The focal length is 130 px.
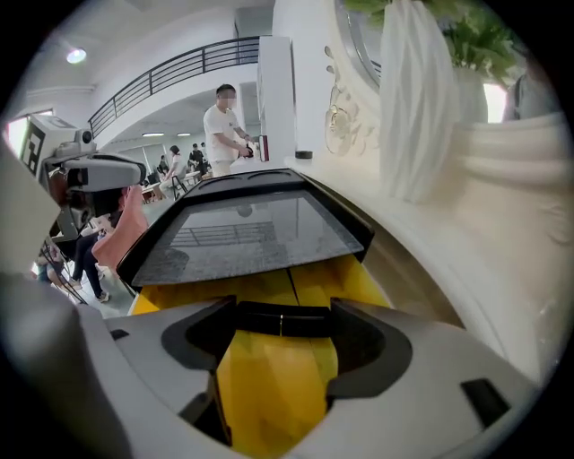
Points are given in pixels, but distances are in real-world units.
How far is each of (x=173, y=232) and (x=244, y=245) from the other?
96 millimetres

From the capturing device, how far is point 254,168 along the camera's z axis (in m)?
1.152

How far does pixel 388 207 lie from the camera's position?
9.9cm

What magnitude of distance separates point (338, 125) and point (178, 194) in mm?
3999

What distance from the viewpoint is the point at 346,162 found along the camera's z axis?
0.279 meters

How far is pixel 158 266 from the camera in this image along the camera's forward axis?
0.090 m

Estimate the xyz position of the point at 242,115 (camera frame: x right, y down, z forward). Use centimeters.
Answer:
(-86.5, -251.4, 230.2)

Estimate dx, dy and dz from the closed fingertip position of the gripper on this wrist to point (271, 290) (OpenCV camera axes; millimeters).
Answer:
(-5, 7, 25)

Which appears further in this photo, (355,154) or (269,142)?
(269,142)

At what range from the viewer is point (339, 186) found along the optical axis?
15.0 centimetres

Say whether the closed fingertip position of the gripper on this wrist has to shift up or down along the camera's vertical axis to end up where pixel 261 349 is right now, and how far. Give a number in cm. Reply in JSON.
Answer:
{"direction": "down", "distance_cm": 4.1}

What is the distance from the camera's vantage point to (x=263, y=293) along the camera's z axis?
0.423ft

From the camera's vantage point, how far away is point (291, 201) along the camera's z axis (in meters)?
0.176

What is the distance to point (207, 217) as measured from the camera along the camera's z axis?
0.503 feet

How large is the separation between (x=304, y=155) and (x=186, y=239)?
34.5 cm

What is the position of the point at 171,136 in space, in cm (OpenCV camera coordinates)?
(-364.5, -314.4, 312.6)

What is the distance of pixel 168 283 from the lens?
0.252 ft

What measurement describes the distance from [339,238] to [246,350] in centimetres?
12.0

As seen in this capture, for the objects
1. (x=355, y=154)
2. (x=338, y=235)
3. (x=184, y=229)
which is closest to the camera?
(x=338, y=235)

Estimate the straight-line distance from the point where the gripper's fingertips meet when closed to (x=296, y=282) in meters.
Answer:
0.037

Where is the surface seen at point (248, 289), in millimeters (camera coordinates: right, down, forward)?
(-36, 59, 133)

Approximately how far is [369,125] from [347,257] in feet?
0.819

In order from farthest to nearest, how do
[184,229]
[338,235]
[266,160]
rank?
1. [266,160]
2. [184,229]
3. [338,235]

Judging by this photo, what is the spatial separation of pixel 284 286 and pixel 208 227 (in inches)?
4.04

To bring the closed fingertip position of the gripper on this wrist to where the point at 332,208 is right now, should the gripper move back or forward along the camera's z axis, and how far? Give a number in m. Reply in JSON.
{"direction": "forward", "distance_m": 0.031}

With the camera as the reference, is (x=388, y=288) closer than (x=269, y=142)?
Yes
